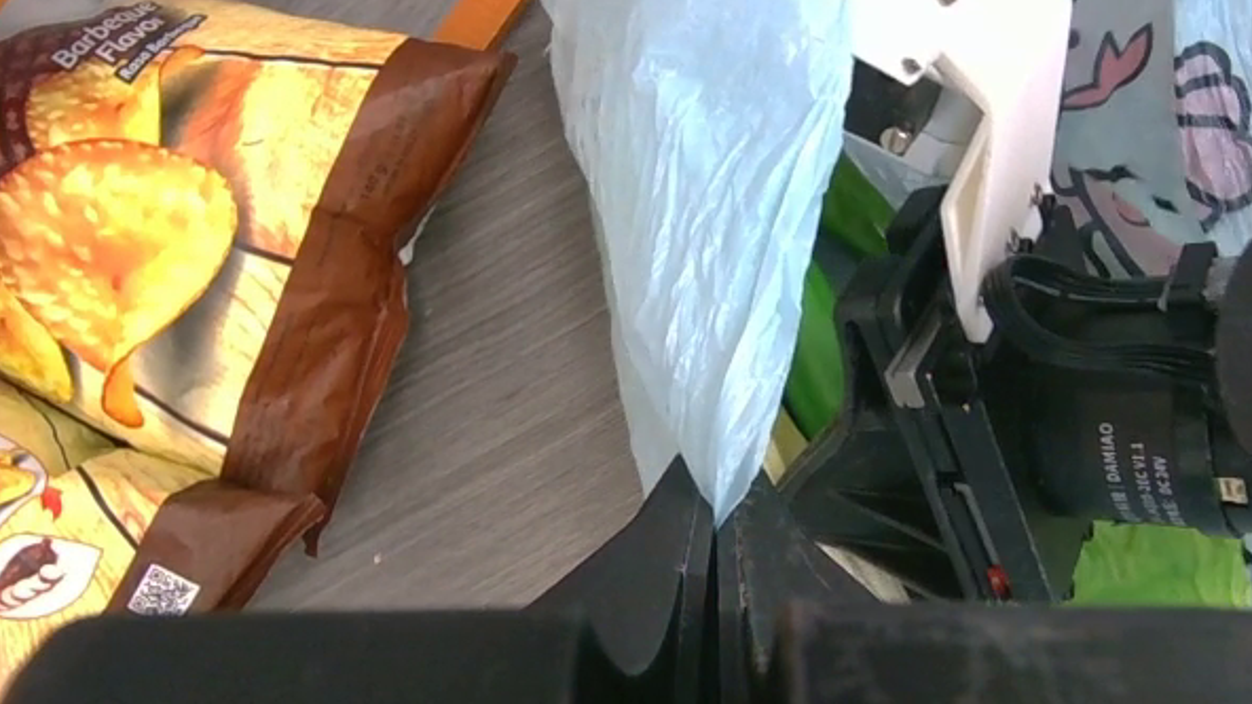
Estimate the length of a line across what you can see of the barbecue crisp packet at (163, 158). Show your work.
True span ≈ 13.7 cm
Endpoints: (65, 406), (226, 1)
Apparent span = √((226 − 65)² + (406 − 1)²) = 436 px
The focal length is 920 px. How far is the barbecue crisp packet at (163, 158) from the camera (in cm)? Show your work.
Depth = focal length × true span ÷ apparent span = 920 × 13.7 ÷ 436 = 28.9 cm
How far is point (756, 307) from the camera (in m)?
0.13
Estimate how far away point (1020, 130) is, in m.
0.18
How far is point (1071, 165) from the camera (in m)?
0.36
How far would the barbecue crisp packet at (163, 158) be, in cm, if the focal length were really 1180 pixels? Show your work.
Depth = focal length × true span ÷ apparent span = 1180 × 13.7 ÷ 436 = 37.1 cm
